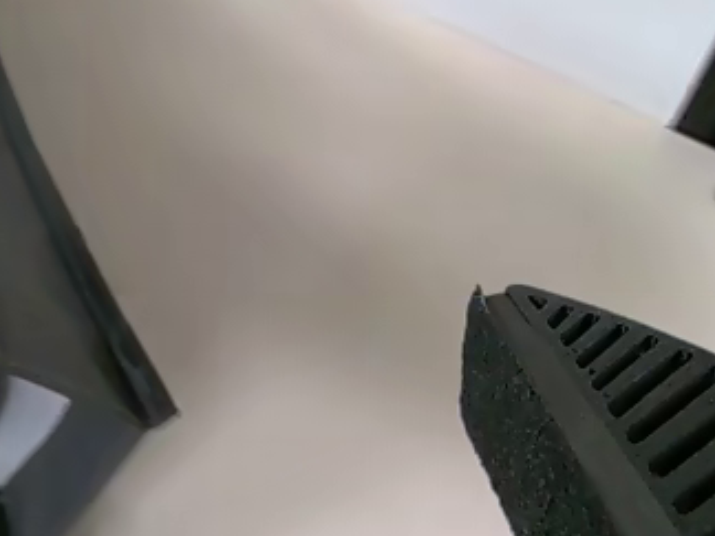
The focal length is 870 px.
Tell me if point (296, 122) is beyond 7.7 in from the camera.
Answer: yes
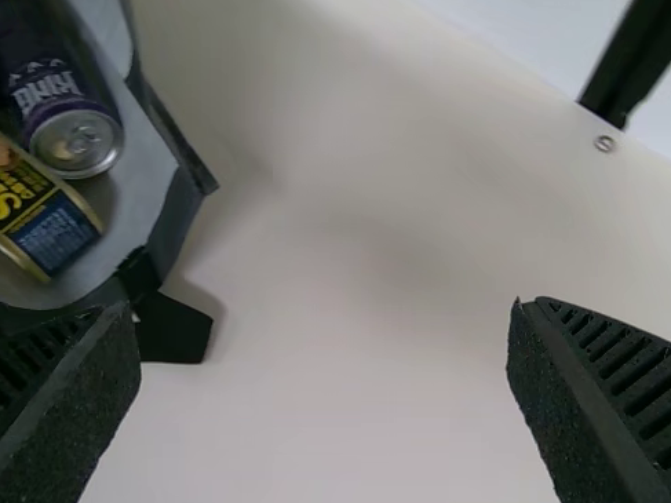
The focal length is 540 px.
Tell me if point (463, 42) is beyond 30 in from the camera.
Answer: no
